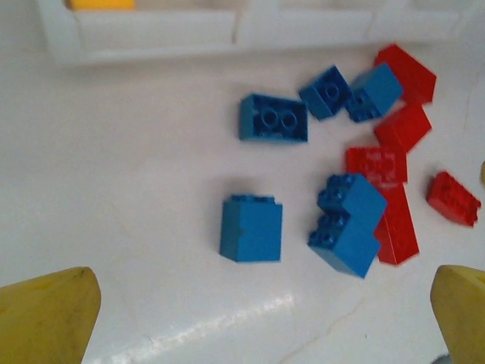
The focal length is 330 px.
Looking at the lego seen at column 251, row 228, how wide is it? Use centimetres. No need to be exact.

4 centimetres

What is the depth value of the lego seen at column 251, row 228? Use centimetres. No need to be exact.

21 centimetres

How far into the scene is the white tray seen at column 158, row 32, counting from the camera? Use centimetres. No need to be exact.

19 centimetres

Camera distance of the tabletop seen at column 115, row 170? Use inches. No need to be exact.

8 inches

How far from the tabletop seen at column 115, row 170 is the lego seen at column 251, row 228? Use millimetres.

93 millimetres

